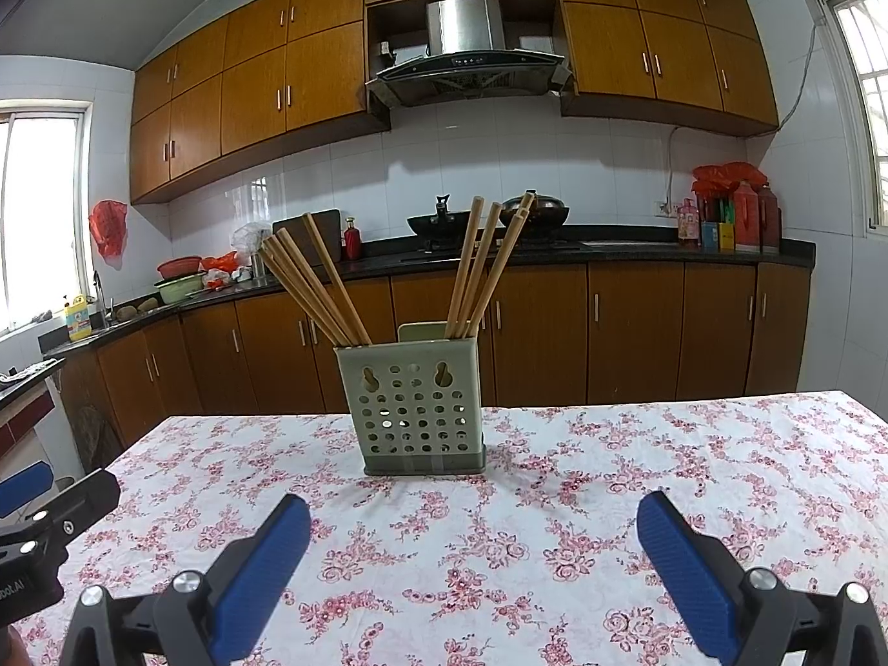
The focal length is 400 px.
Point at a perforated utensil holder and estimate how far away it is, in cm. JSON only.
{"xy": [413, 391], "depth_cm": 36.3}
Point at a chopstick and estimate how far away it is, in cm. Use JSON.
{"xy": [453, 321], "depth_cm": 33.0}
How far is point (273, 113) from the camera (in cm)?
134.9
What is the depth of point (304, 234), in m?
1.87
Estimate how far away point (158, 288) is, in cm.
174.1
